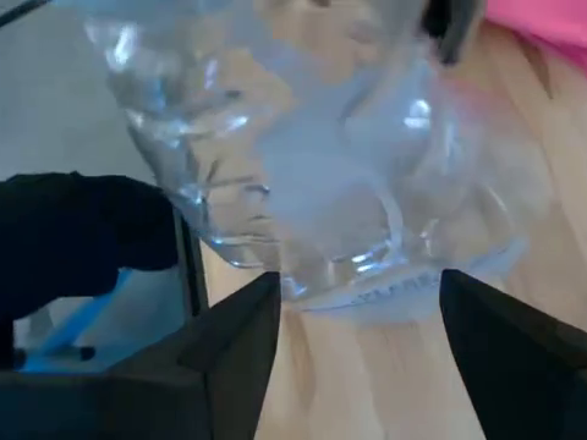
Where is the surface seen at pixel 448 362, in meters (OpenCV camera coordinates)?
(0.088, 0.081, 0.215)

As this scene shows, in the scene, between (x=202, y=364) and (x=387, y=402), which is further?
(x=387, y=402)

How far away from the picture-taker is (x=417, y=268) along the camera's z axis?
0.226m

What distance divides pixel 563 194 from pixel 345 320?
0.148m

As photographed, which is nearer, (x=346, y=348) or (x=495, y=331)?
(x=495, y=331)

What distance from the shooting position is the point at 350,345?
245mm

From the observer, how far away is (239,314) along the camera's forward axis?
76 mm

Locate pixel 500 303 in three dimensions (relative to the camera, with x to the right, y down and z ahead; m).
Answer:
(0.044, 0.018, 0.079)

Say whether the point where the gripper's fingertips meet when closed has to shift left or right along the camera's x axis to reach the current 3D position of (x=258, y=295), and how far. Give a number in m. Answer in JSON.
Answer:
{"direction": "left", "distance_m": 0.029}

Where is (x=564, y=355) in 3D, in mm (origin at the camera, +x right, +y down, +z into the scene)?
(43, 21, 58)

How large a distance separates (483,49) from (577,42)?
53 mm

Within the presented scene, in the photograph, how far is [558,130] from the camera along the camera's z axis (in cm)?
21.5

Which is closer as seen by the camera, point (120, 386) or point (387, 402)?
point (120, 386)

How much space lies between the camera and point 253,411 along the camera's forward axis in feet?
0.252

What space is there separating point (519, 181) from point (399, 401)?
146mm

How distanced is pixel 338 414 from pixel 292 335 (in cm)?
5.7

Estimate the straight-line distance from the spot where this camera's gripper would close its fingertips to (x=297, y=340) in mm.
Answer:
169

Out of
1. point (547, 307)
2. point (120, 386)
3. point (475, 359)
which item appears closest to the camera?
point (120, 386)

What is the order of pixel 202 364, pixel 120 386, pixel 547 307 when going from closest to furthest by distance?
pixel 120 386, pixel 202 364, pixel 547 307

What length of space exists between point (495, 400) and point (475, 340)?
1.3cm

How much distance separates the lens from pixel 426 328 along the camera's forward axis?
22.4cm

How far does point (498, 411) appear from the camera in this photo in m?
0.075

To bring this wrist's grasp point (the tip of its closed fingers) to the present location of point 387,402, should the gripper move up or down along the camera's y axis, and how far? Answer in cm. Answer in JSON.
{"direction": "down", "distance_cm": 8.9}

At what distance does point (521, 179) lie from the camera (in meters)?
0.218

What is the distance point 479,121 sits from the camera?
233 millimetres

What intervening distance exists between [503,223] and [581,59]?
0.349ft

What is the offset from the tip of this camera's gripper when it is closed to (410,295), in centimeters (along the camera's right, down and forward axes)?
(4.9, 2.6, 12.4)
